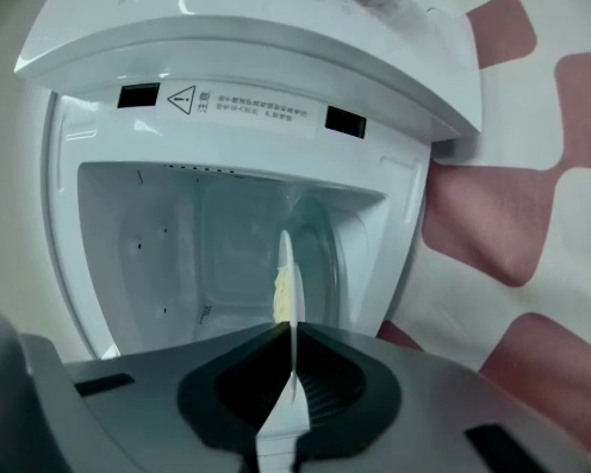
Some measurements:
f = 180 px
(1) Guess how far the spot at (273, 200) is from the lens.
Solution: 337 millimeters
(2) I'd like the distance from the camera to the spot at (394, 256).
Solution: 113 millimeters
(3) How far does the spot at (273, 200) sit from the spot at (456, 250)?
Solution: 294 millimeters
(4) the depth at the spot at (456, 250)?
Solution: 94 millimeters
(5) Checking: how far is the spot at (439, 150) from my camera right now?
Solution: 106 millimeters
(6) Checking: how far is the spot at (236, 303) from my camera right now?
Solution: 382 millimeters
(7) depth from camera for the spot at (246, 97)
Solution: 68 millimeters
